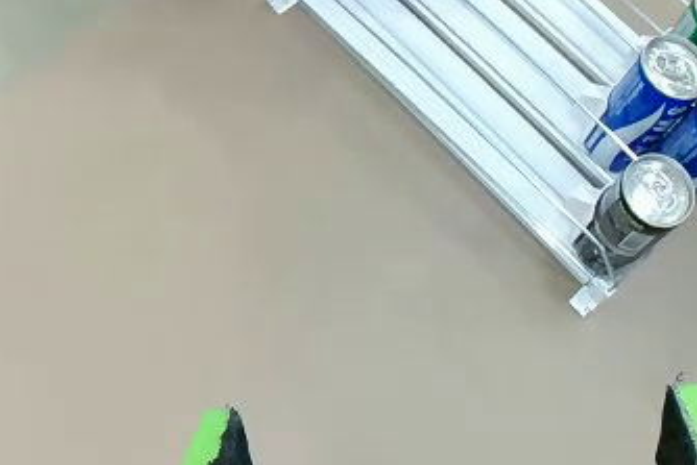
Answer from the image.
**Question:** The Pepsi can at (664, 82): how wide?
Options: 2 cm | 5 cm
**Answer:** 5 cm

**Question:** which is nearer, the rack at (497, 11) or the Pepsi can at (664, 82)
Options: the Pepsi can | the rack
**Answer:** the Pepsi can

